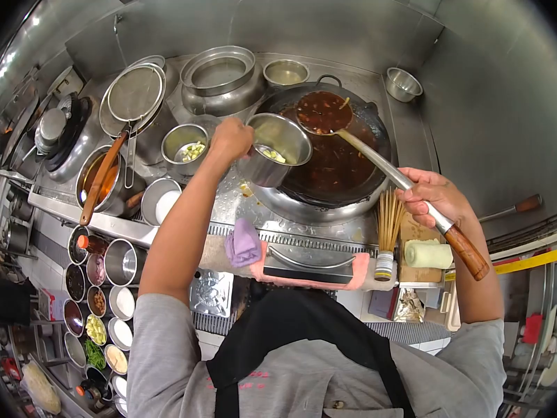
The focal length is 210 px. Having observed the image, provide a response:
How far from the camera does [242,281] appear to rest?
1231mm

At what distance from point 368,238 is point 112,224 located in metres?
0.924

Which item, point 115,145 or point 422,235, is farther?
point 422,235

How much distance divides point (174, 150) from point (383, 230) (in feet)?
2.452

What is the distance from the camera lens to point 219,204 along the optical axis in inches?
27.42

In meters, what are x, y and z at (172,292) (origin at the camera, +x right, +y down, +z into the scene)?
(-0.155, 0.120, 0.267)

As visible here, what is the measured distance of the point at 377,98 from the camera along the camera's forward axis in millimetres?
847

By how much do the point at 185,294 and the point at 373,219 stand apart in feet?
2.061

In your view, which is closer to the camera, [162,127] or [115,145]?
[115,145]

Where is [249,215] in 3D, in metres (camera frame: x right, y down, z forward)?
(-0.094, 0.022, 0.687)

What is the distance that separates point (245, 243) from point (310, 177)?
0.259 metres

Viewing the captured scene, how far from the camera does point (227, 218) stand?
0.680 m

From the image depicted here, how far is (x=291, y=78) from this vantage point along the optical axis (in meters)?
0.833

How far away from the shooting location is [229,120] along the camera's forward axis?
365mm

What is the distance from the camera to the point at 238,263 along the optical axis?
0.572m

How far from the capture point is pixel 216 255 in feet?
1.928

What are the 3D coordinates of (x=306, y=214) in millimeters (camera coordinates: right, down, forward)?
(93, 17, 704)

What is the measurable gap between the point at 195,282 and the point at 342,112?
3.129 feet

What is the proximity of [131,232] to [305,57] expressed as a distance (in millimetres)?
1128

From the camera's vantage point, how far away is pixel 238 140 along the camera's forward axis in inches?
13.70
